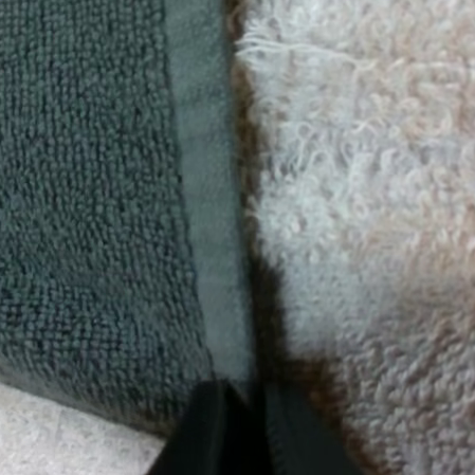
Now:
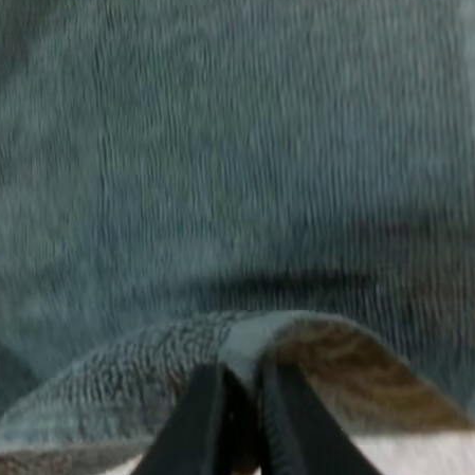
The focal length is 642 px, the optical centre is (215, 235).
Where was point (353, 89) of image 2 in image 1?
out of view
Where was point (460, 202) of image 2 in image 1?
out of view
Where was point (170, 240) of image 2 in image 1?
out of view
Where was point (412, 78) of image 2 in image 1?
out of view
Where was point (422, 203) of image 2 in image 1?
out of view
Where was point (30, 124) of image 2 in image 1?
out of view
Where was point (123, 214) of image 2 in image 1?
out of view
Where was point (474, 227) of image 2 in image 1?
out of view
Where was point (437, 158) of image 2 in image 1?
out of view
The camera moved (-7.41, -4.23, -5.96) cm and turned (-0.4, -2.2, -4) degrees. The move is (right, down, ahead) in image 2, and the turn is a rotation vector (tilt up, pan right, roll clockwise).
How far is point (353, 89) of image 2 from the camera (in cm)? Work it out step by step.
Same point in image 1: out of view, so can't triangulate
Estimated depth ≈ 13.9 cm
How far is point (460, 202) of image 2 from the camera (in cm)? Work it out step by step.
Same point in image 1: out of view, so can't triangulate
Estimated depth ≈ 13.3 cm
